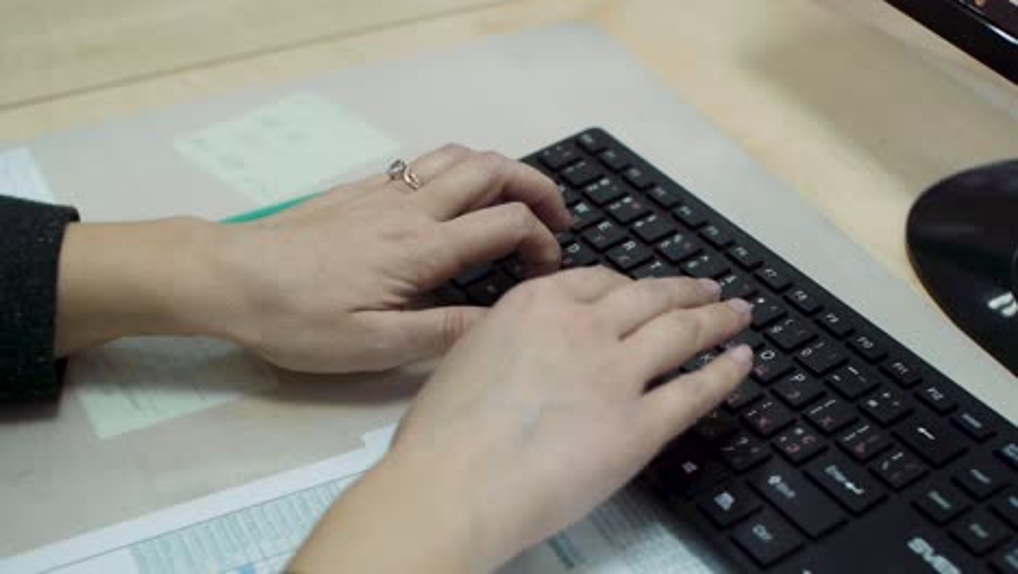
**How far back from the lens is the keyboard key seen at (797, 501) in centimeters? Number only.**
75.9

